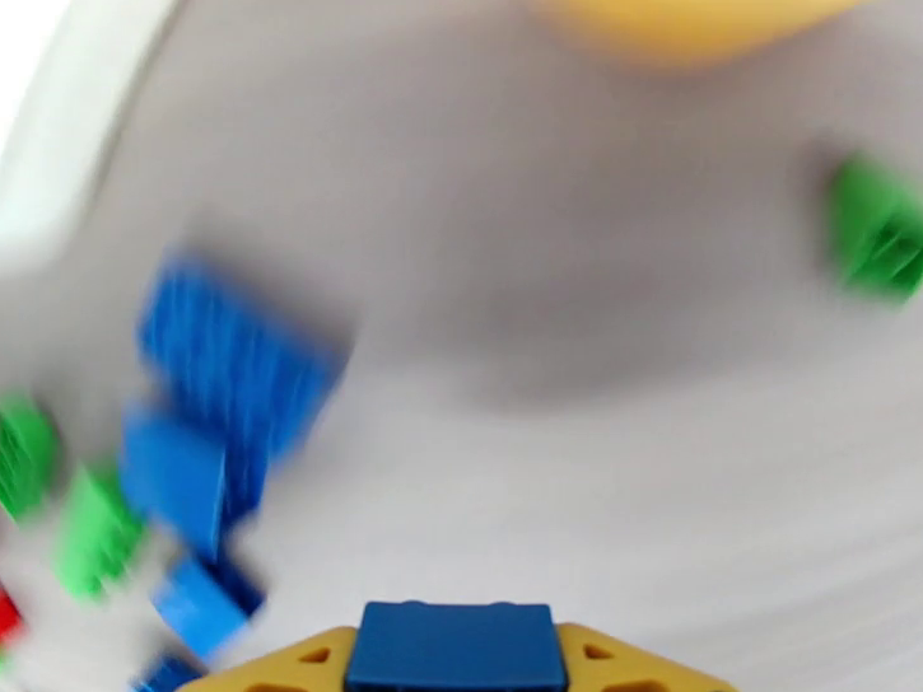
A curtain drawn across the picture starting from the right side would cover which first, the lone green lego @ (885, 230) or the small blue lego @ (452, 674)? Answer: the lone green lego
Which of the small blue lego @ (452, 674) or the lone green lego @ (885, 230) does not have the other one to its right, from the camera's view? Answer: the lone green lego
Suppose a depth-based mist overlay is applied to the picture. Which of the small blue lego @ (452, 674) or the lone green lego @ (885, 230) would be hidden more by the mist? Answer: the lone green lego
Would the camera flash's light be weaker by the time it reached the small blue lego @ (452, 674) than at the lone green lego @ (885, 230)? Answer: no
